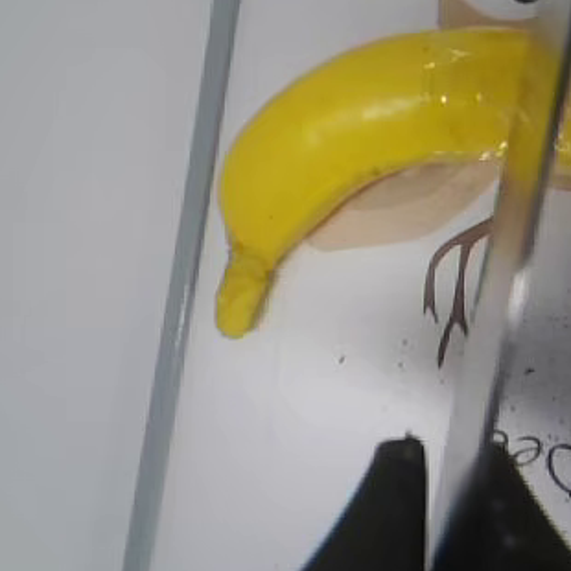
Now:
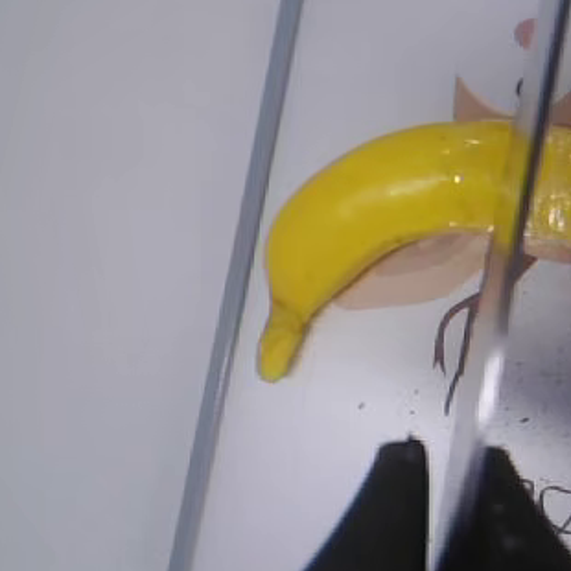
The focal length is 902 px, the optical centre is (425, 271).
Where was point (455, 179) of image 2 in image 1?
[441, 99]
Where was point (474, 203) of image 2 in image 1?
[463, 127]
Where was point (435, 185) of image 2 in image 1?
[418, 105]
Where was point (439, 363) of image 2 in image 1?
[430, 309]
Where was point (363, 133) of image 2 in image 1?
[332, 46]
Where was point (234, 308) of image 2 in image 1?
[191, 254]
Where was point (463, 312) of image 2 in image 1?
[455, 250]
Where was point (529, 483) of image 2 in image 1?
[536, 442]
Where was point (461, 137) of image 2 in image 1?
[447, 48]
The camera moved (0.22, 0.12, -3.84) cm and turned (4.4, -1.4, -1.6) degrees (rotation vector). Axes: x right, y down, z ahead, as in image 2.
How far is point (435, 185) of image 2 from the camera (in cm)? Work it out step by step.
In image 1: (418, 105)
Lens distortion: small
Corrected for the turn = (418, 105) rotated by (-4.4, 1.4, 1.6) degrees = (444, 176)
Parallax in x = 444 - 435 = 9 px, too small to triangulate
Estimated depth: about 26.5 cm
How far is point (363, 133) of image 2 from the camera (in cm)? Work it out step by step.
In image 1: (332, 46)
Lens distortion: small
Corrected for the turn = (332, 46) rotated by (-4.4, 1.4, 1.6) degrees = (361, 117)
Parallax in y = 117 - 133 = -16 px
Pixels from centre = 117 - 271 = -154 px
Depth = (focal length * move down - pixels from centre * move ahead) / parallax = (902 * 0.12 - (-154) * (-3.84)) / (-16) = (108.24 - 591.36) / (-16) = -483.12 / (-16) = 30.2 cm
